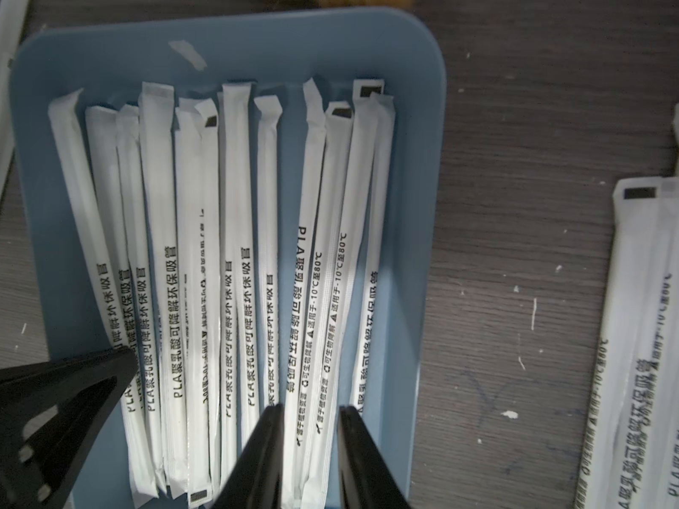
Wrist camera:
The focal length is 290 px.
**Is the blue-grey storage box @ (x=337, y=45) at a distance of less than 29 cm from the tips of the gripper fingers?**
Yes.

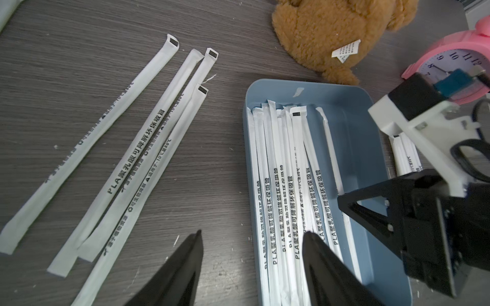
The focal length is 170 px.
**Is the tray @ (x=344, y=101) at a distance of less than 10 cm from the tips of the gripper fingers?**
No.

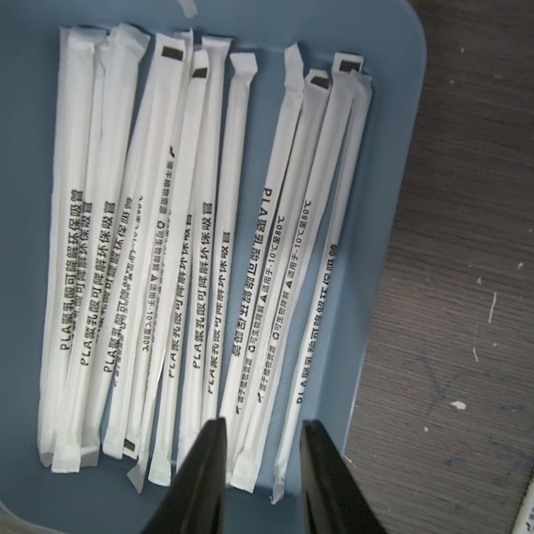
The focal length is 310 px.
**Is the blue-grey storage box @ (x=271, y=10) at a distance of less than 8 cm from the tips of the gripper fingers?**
No.

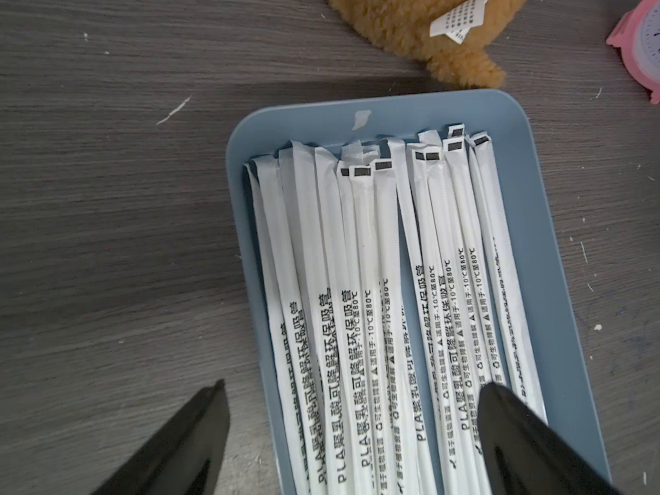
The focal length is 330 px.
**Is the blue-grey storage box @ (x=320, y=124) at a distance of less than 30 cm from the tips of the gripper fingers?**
Yes.

